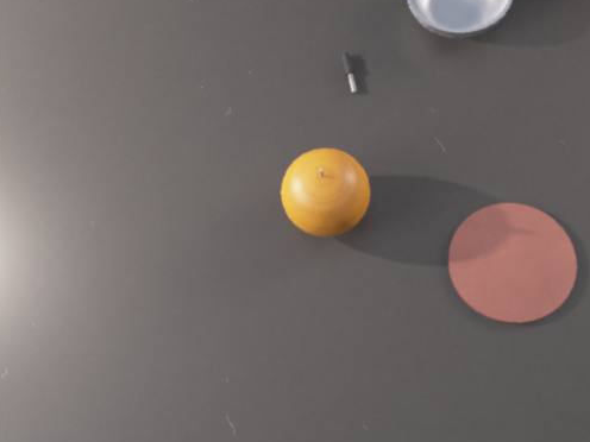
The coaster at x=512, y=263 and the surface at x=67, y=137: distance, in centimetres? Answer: About 37.5 centimeters
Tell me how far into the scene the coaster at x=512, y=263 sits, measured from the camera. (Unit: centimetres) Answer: About 56.6 centimeters
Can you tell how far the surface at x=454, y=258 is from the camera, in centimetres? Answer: About 57.3 centimeters
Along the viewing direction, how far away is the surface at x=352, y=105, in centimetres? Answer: About 63.3 centimeters
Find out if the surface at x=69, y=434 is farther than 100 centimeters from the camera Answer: No
